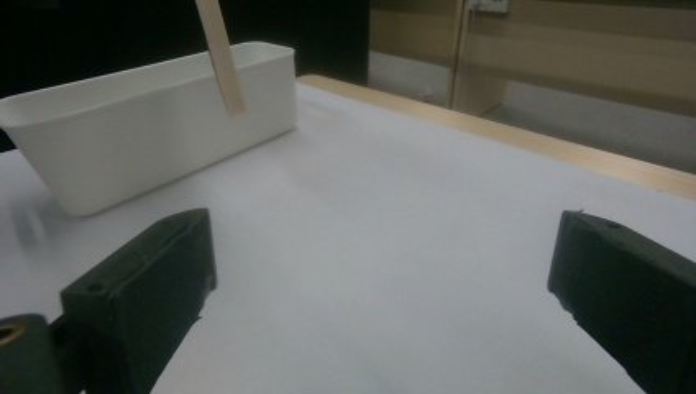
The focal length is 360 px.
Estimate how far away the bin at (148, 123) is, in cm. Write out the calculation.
Real span ≈ 25.6 cm
Edge pixels: (28, 160), (294, 99)
Apparent span = sqrt((294 - 28)^2 + (160 - 99)^2) = 273 px
Depth = focal length * real span / apparent span = 360 * 25.6 / 273 = 33.8 cm
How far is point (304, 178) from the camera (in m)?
0.361
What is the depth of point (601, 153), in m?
0.417
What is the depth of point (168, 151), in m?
0.348
